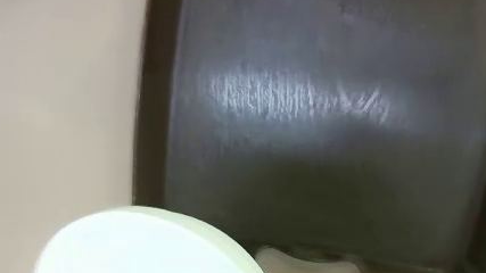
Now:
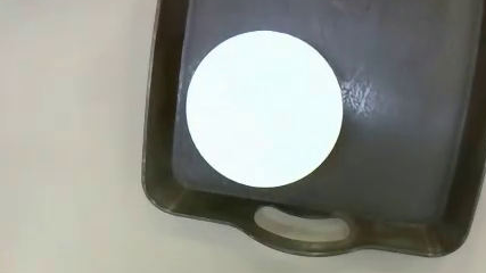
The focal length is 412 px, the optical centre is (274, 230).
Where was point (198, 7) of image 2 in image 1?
[191, 23]
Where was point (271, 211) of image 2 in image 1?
[274, 252]
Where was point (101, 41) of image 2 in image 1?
[88, 62]
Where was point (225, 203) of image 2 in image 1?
hidden
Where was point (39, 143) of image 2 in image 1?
[27, 172]
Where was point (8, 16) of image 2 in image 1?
out of view
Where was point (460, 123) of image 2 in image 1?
out of view
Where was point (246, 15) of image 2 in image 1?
[244, 32]
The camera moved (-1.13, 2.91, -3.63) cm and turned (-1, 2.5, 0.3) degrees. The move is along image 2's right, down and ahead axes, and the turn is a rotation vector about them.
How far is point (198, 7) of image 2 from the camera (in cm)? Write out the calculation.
Match in image 1: (191, 23)
Lens distortion: too large to triangulate
Depth by eye ≈ 30.9 cm
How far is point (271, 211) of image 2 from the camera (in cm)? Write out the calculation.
Match in image 1: (274, 252)
Lens distortion: small
With the camera's turn undone = (274, 252) rotated by (1, -2.5, -0.3) degrees = (256, 245)
Shift in y = 245 - 211 = 34 px
Pixels from centre = 245 - 230 = 15 px
Depth = (focal length * move down - pixels from centre * move ahead) / shift = (412 * 2.91 - 15 * (-3.63)) / 34 = (1198.92 - (-54.45)) / 34 = 1253.37 / 34 = 36.9 cm
